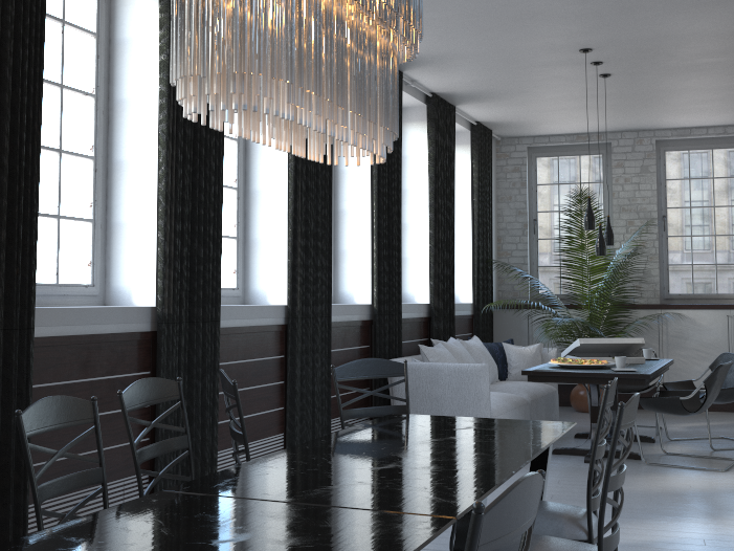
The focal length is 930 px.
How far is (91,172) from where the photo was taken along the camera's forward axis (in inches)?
197

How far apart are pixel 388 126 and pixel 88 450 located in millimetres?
2541

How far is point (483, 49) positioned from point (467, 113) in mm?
2645

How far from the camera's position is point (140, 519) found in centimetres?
235

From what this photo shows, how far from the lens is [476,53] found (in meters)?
7.74

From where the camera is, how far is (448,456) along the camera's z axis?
3.32 metres

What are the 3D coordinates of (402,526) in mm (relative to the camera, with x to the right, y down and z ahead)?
(86, 609, 2296)

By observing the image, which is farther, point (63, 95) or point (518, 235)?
point (518, 235)

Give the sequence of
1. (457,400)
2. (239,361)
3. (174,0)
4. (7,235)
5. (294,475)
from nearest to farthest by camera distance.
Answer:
(174,0) → (294,475) → (7,235) → (239,361) → (457,400)

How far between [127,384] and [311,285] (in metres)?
2.08

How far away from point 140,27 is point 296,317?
226cm

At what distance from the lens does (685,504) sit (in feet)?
19.1

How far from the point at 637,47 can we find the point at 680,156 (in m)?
4.08

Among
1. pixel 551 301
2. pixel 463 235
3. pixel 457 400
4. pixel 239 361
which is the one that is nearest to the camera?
pixel 239 361

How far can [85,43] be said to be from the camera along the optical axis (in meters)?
4.98

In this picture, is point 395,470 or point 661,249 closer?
point 395,470

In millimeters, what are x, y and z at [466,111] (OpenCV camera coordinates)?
(1091, -1799, 10136)

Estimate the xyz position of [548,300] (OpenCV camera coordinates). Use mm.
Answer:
(2040, 273, 10559)

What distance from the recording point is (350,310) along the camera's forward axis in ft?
24.3

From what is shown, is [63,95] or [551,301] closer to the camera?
[63,95]

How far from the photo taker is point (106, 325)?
459 cm

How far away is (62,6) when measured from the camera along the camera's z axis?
15.7 feet

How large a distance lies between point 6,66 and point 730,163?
9394 mm
